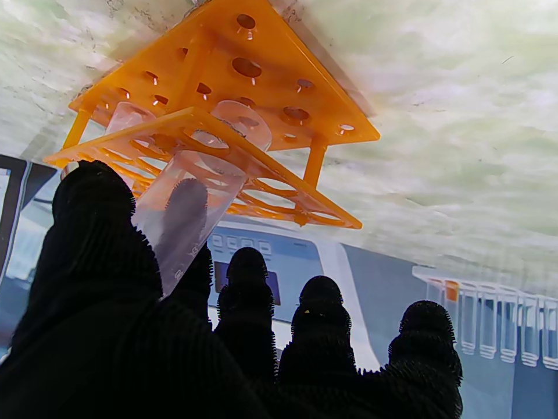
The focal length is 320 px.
Prompt: Determine whether the spot at (120, 203) or the tube near (186, 215) is closer to the camera.
Response: the spot at (120, 203)

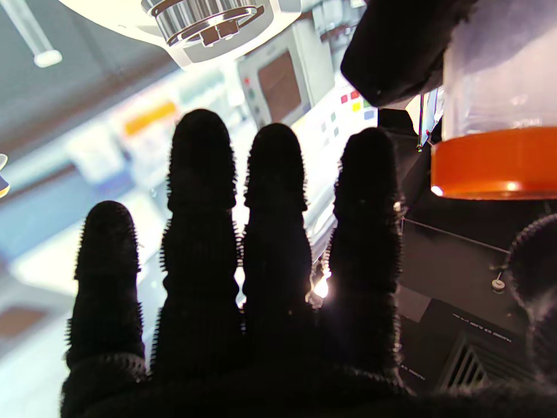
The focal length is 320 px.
Prompt: Determine whether the spot at (2, 289) or the spot at (165, 162) is closer to the camera.
Response: the spot at (2, 289)

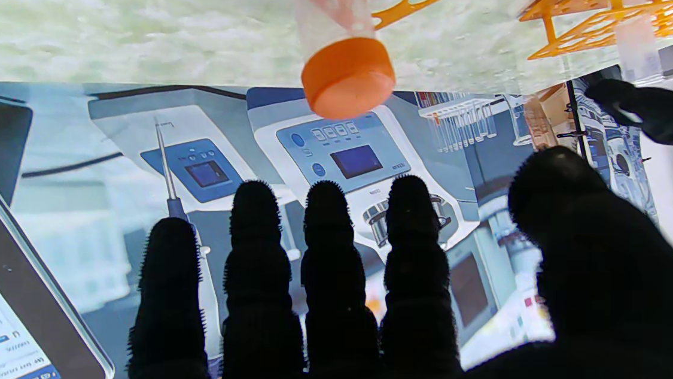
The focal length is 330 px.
Prompt: Determine whether the spot at (374, 48) or the spot at (14, 261) is closer to the camera.
Response: the spot at (374, 48)

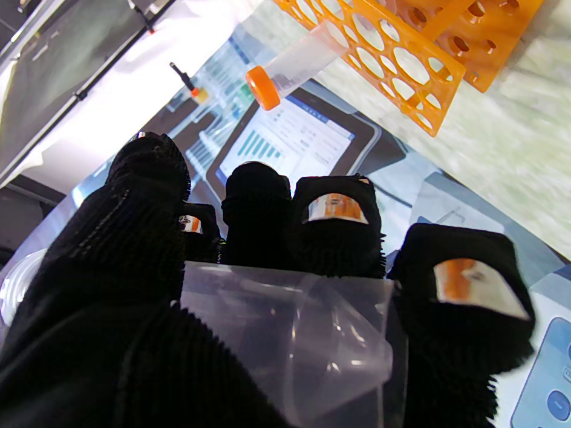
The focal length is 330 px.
Prompt: Determine whether the spot at (218, 87) or the spot at (16, 72) is closer to the camera.
Response: the spot at (218, 87)

